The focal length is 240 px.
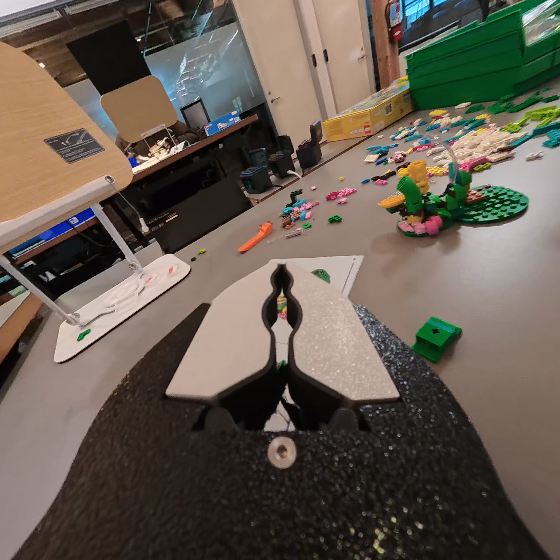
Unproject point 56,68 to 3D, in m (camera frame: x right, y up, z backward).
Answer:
(-2.436, 2.300, -2.686)

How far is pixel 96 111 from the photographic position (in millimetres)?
2936

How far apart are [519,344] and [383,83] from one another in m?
4.092

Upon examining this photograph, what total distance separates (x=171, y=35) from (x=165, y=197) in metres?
2.797

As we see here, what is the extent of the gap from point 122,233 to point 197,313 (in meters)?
2.070

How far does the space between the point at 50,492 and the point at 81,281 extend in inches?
76.91

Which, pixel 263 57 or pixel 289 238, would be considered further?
pixel 263 57

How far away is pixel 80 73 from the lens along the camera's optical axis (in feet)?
9.187

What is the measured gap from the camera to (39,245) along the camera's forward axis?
136.4cm

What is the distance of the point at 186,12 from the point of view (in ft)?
9.842

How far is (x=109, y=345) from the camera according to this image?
32.4 centimetres

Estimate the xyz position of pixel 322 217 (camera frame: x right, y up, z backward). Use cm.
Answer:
(6.7, 9.8, -38.5)

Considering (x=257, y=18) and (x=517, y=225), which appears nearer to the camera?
(x=517, y=225)

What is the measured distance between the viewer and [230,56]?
3.355m

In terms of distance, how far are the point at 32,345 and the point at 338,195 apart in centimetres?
58.4

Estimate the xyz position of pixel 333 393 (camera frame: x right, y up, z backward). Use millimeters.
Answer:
(14, -30, -64)

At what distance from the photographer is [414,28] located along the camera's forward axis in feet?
13.672

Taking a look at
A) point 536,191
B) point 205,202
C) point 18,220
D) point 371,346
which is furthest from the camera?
point 205,202

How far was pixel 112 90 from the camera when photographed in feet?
4.188

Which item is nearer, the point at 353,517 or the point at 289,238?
the point at 353,517

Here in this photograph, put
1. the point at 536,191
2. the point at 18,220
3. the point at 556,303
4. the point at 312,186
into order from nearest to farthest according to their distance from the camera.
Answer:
the point at 556,303 < the point at 536,191 < the point at 18,220 < the point at 312,186

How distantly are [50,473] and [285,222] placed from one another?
1.236 ft

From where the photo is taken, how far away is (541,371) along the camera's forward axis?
13.1 cm
